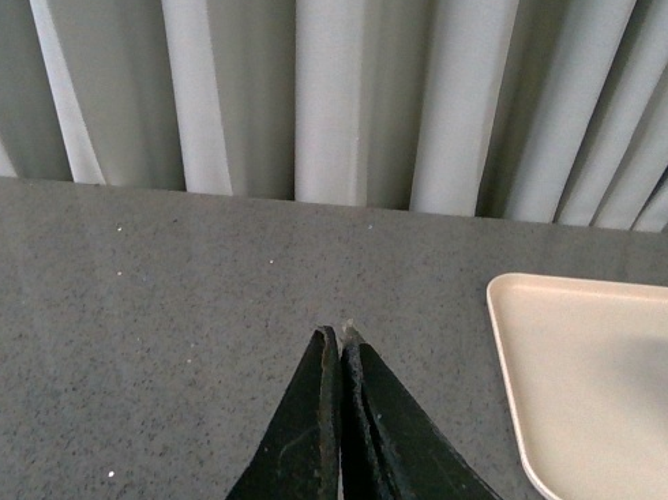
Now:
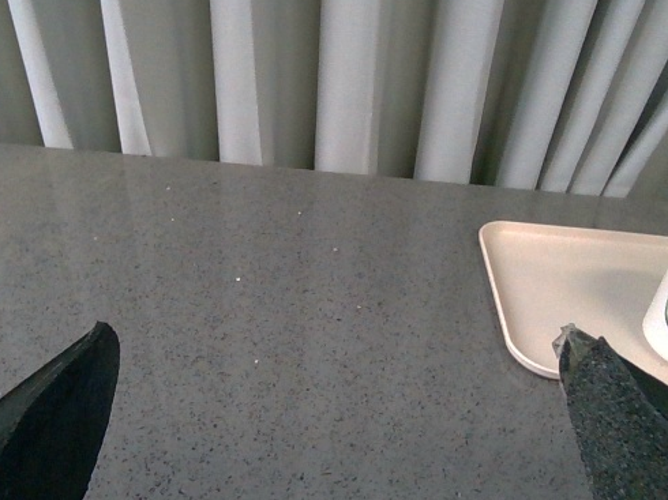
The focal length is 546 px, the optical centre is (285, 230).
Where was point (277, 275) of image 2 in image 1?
[237, 354]
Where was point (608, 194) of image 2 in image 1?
[640, 228]
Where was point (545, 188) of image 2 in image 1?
[565, 221]
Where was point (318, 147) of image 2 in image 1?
[297, 174]
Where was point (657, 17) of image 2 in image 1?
out of view
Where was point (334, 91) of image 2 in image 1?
[313, 112]
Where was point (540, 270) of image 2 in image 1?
[562, 340]
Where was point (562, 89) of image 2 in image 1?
[587, 109]
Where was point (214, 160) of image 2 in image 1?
[178, 188]
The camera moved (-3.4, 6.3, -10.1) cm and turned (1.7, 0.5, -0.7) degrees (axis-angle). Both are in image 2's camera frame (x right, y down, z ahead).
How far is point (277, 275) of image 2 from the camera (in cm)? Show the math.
In image 1: (237, 354)
Lens distortion: small
Without the rotation = (237, 354) rotated by (-1.7, -0.5, 0.7) degrees = (230, 371)
Disparity in y = 371 - 275 = 96 px
Pixels from centre = 371 - 230 = 141 px
Depth = (focal length · move down - pixels from centre · move ahead) / disparity = (546 · 6.3 - 141 · (-10.1)) / 96 = (3439.8 - (-1424.1)) / 96 = 4863.9 / 96 = 50.7 cm
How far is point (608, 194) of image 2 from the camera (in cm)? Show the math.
In image 1: (640, 228)
Lens distortion: small
Without the rotation = (640, 228) rotated by (-1.7, -0.5, 0.7) degrees = (633, 248)
Disparity in y = 248 - 194 = 54 px
Pixels from centre = 248 - 230 = 18 px
Depth = (focal length · move down - pixels from centre · move ahead) / disparity = (546 · 6.3 - 18 · (-10.1)) / 54 = (3439.8 - (-181.8)) / 54 = 3621.6 / 54 = 67.1 cm
